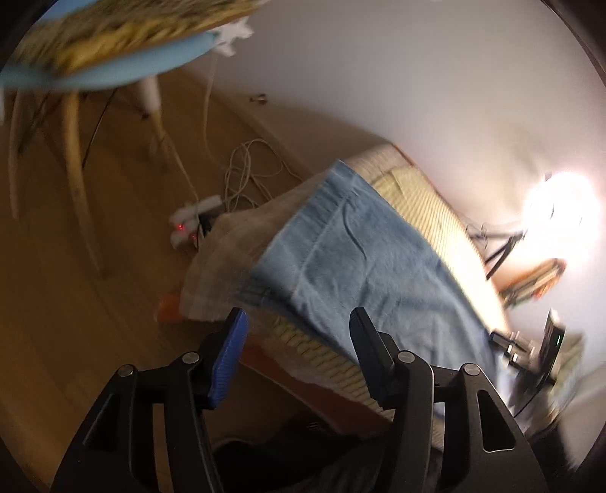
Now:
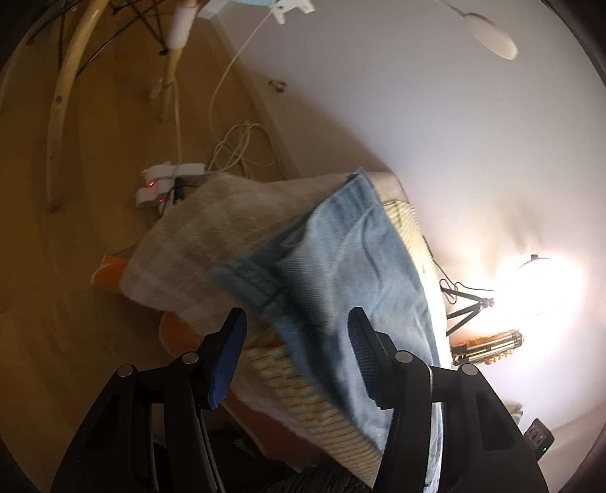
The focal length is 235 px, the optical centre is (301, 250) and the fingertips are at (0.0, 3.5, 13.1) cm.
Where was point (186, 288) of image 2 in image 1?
[226, 299]
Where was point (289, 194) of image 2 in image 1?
[277, 210]
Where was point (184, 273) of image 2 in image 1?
[220, 288]
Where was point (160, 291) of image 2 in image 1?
[210, 306]
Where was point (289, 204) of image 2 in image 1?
[277, 219]
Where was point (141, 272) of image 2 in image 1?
[192, 297]
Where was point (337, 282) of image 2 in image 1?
[313, 268]
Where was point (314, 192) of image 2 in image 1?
[299, 199]
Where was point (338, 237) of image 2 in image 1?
[314, 232]
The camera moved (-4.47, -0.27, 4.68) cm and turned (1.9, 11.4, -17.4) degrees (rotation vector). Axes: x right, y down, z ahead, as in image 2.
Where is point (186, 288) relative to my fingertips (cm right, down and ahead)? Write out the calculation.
Same point in image 1: (226, 299)
Lens distortion: too large to triangulate
Depth by eye ≈ 14.3 cm
Right of the camera ≈ -7.7 cm
Down from the camera ≈ 2.6 cm
From the fingertips = (right, down, depth) − fingertips = (-7.7, 2.6, 14.3) − (0.0, 3.5, 13.1) = (-7.7, -0.9, 1.2) cm
Between the fingers? no
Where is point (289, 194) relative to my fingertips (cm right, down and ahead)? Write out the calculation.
Same point in image 1: (277, 210)
Lens distortion: small
Without the rotation = (277, 210) rotated by (-1.9, -11.4, 17.4) degrees = (242, 204)
Parallax in x = 242 − 289 = -47 px
Pixels from centre = 242 − 301 = -59 px
Depth = (focal length × move right − pixels from centre × move ahead) / parallax = (235 × (-4.47) − (-59) × 4.68) / (-47) = (-1050.45 − (-276.12)) / (-47) = -774.33 / (-47) = 16.5 cm
Right of the camera = (x − centre x) × depth / focal length = (289 − 301) × 16.5 / 235 = -0.8 cm
Down from the camera = (y − centre y) × depth / focal length = (194 − 250) × 16.5 / 235 = -3.9 cm
From the fingertips = (right, down, depth) − fingertips = (-0.8, -3.9, 16.5) − (0.0, 3.5, 13.1) = (-0.8, -7.4, 3.4) cm
Between the fingers? no
